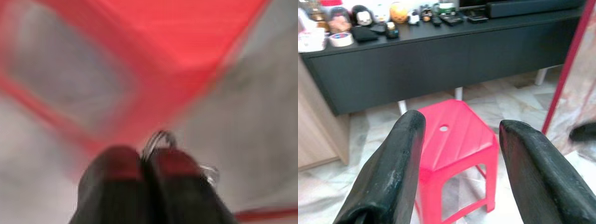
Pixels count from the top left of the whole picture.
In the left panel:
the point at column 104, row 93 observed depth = 839 mm
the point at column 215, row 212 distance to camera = 67 mm
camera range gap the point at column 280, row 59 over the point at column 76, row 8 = 628 mm
